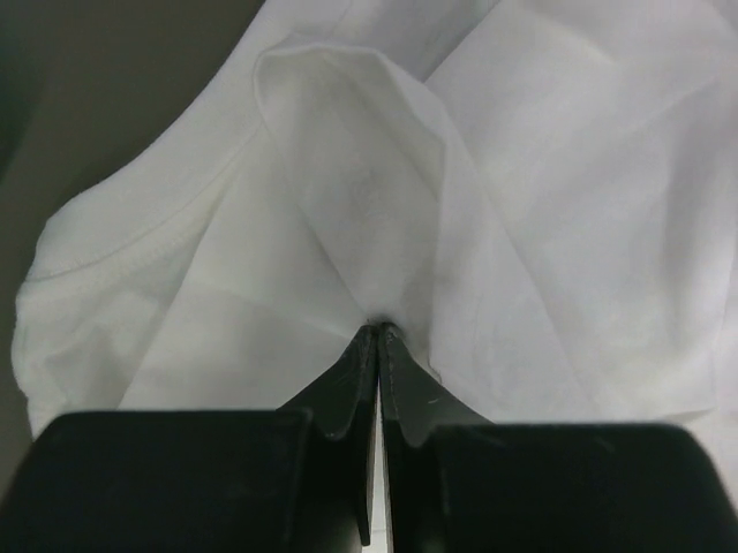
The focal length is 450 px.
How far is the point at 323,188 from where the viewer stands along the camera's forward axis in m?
0.14

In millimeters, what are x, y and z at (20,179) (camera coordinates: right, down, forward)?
(-108, -30, 135)

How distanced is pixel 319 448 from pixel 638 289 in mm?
139

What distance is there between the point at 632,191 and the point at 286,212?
4.24 inches

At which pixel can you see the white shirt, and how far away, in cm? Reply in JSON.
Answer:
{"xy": [507, 173], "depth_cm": 13.5}

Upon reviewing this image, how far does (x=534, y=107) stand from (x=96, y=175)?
0.13 meters

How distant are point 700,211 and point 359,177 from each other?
0.11 meters

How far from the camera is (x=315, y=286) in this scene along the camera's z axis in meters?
0.14

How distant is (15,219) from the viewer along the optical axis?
139 mm

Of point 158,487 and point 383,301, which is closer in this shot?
point 158,487

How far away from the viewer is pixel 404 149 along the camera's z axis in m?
0.13

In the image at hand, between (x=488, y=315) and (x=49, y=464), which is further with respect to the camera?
(x=488, y=315)

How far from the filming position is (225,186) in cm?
13.8

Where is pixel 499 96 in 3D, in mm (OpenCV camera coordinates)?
(37, -53, 131)

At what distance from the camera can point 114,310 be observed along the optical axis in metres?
0.14

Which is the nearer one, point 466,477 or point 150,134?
point 466,477

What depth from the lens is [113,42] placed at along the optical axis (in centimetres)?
12.6

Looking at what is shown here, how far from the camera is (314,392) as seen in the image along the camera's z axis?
0.09 meters
